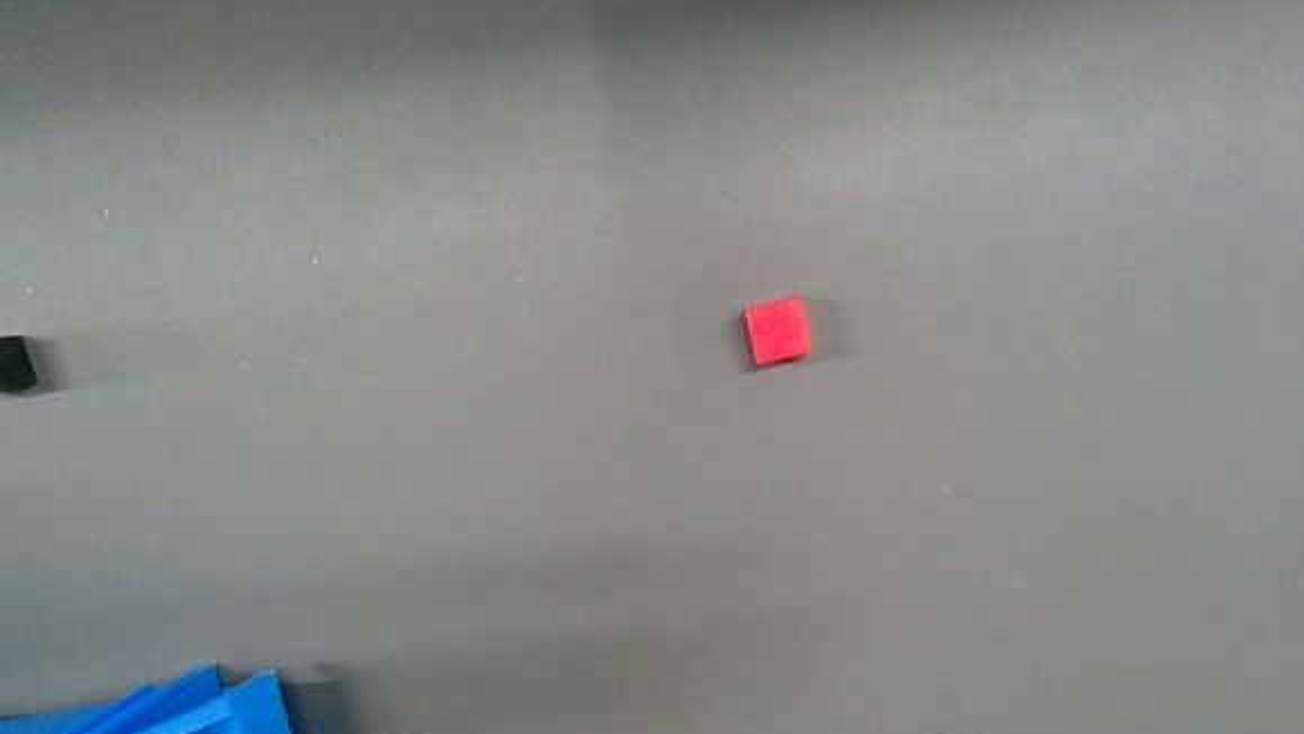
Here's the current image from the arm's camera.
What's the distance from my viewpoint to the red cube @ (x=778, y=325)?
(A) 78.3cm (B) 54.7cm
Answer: B
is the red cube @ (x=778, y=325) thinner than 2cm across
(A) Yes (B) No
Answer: B
